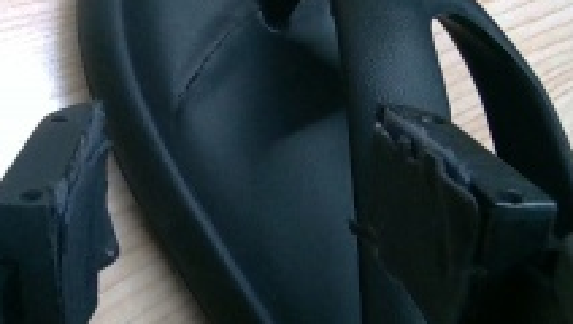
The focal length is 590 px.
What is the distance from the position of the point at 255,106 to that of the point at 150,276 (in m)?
0.058

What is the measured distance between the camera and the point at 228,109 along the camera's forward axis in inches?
6.69

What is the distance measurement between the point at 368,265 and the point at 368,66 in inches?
1.89

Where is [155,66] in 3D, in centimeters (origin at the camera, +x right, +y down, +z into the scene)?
(-3.6, -2.7, 15.8)

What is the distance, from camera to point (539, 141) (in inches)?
7.32

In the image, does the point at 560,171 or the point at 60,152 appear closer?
the point at 60,152

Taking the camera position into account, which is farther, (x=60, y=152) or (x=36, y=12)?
(x=36, y=12)

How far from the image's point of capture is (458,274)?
0.277 ft

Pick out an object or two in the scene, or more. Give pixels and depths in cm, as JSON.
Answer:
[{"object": "black flip-flop sandal", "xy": [258, 87], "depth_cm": 17.9}]

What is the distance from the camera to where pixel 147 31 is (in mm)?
159

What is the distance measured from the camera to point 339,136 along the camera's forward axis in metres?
0.192

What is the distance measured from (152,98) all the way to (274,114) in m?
0.041

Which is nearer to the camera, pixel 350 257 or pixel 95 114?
pixel 95 114

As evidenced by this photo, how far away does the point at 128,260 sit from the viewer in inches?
6.21

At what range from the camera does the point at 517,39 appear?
29.6cm

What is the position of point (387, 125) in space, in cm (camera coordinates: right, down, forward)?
(1.7, -0.6, 10.4)

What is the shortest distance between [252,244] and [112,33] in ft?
0.222

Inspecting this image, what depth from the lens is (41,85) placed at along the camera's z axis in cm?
15.6
